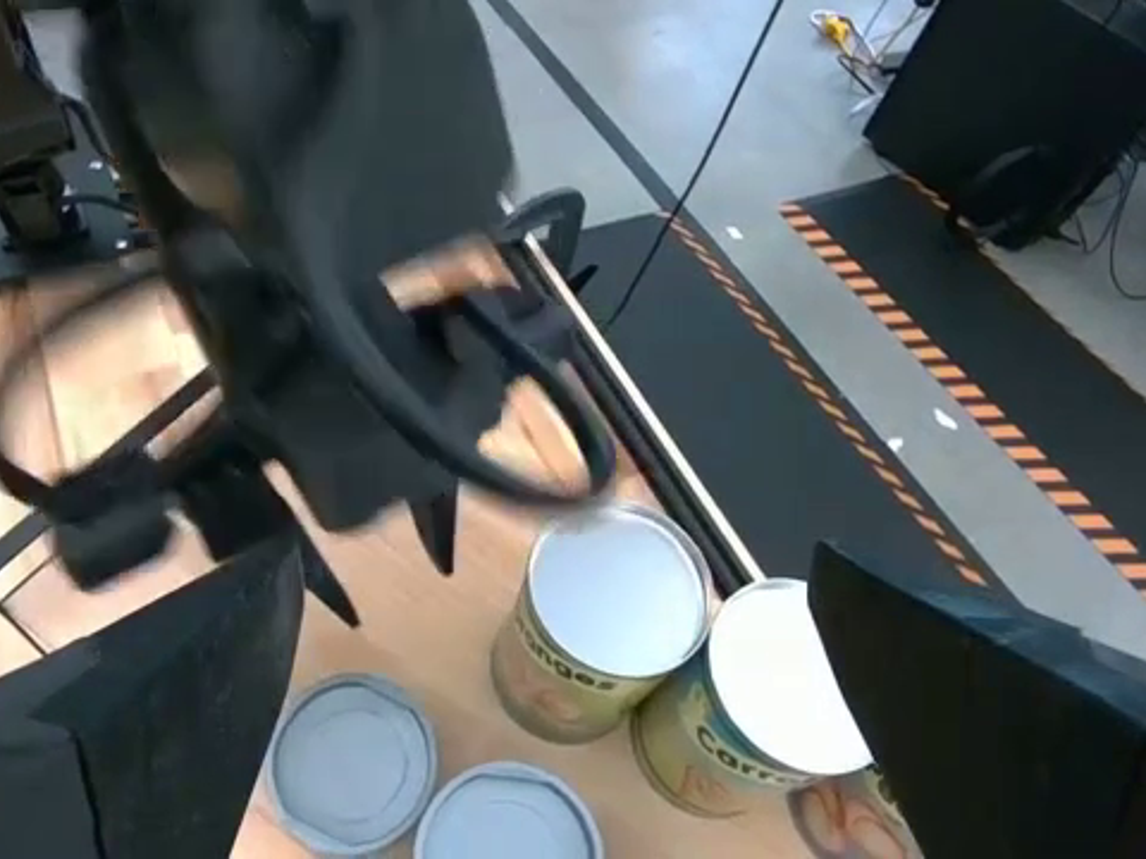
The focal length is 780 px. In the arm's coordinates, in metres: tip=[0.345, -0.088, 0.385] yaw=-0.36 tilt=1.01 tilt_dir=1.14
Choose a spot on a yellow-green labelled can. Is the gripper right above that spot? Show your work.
Yellow-green labelled can: at (605, 628)
Where the gripper would land: (463, 829)
Offset right in the image ≈ 0.044 m
Offset up in the image ≈ 0.057 m
Image right, in the arm's axes = (cos(yaw), sin(yaw)) = (cos(-0.36), sin(-0.36)) = (0.936, -0.352)
Image up, in the arm's axes = (-sin(yaw), cos(yaw)) = (0.352, 0.936)
Move = offset right × image right + offset up × image up = 0.044 × (0.936, -0.352) + 0.057 × (0.352, 0.936) = (0.061, 0.038) m
Target = tip + move = (0.345, -0.088) + (0.061, 0.038) = (0.406, -0.050) m
Length of the move = √(0.061² + 0.038²) = 0.072 m
Lined up (within 0.02 m)? 0.072 ≥ 0.02, so no
